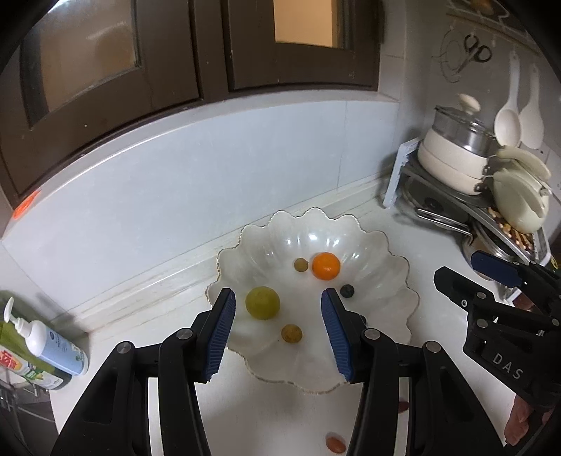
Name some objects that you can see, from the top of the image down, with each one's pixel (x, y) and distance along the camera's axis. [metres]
orange fruit: [326, 266], 0.320 m
dark blueberry: [347, 291], 0.306 m
green round fruit: [263, 302], 0.272 m
white scalloped bowl: [293, 347], 0.262 m

